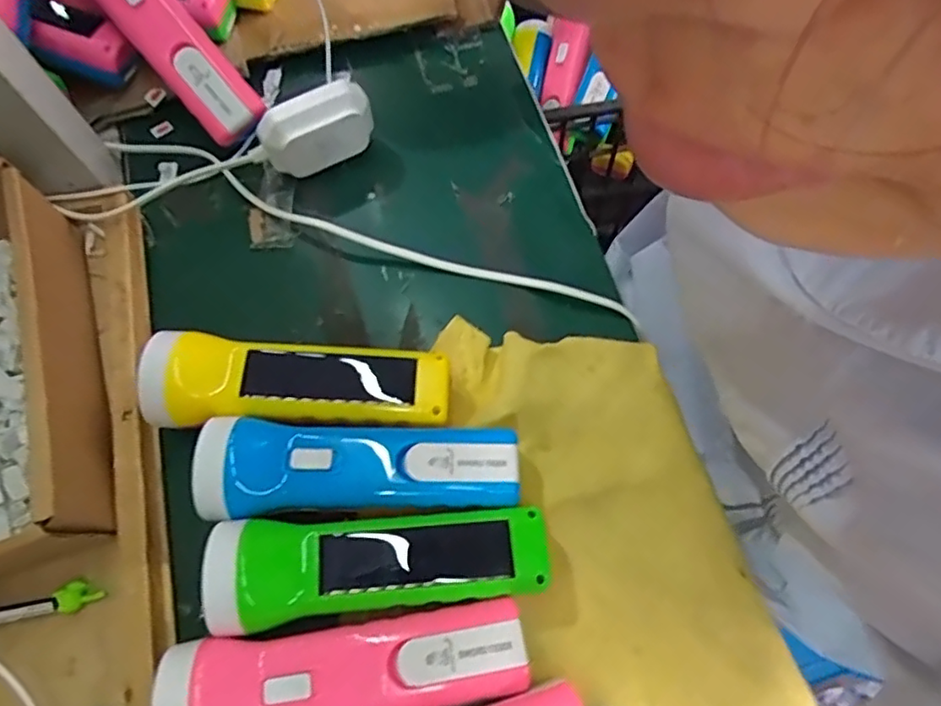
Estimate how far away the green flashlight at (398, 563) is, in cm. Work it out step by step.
Endpoints: (200, 581), (549, 548)
True size ≈ 17.4 cm
Apparent size = sqrt((549 - 200)^2 + (581 - 548)^2) = 351 px
Focal length ≈ 620 px
Depth = focal length * true size / apparent size = 620 * 17.4 / 351 = 30.7 cm
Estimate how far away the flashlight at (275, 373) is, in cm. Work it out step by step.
Endpoints: (137, 379), (450, 379)
True size ≈ 17.3 cm
Apparent size = 450 - 137 = 313 px
Depth = focal length * true size / apparent size = 620 * 17.3 / 313 = 34.3 cm
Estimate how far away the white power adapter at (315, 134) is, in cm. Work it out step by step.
Endpoints: (266, 154), (371, 106)
True size ≈ 7.7 cm
Apparent size = sqrt((371 - 266)^2 + (154 - 106)^2) = 115 px
Depth = focal length * true size / apparent size = 620 * 7.7 / 115 = 41.5 cm
